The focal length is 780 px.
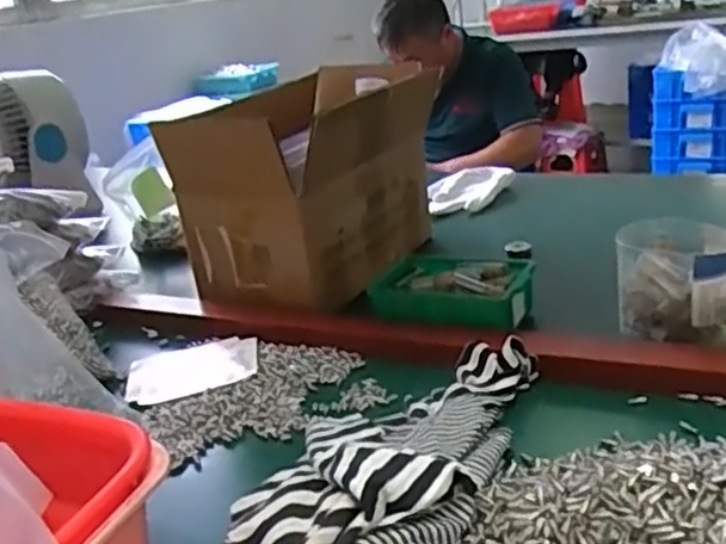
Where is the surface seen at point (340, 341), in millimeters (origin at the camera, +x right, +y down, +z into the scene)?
(-21, 67, 750)

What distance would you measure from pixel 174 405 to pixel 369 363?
0.179 metres

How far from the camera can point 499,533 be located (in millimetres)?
462

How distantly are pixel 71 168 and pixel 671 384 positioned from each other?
94.7 centimetres

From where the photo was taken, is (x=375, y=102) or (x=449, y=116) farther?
(x=449, y=116)

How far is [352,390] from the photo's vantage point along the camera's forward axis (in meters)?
0.670

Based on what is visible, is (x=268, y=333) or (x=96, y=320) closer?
(x=268, y=333)

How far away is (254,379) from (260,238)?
0.173 meters

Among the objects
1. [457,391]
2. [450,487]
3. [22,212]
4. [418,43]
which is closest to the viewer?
[450,487]

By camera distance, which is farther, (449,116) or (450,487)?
(449,116)

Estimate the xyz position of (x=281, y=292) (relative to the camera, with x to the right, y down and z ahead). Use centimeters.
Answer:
(-8.3, 2.1, 79.3)

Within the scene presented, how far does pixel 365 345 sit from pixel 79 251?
0.408 meters

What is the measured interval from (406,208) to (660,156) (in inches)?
79.96

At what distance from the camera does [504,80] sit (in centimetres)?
199.8

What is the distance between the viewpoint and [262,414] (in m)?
0.653

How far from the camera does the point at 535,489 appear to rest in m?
0.488

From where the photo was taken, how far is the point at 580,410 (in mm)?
655

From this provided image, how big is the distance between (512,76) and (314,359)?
1469 mm

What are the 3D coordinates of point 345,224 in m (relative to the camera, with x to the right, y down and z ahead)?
(-0.019, -0.051, 0.839)

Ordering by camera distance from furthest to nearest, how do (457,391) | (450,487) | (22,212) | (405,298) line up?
1. (22,212)
2. (405,298)
3. (457,391)
4. (450,487)

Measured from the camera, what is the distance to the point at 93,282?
93.3cm

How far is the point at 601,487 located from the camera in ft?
1.578

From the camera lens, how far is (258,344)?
767 millimetres
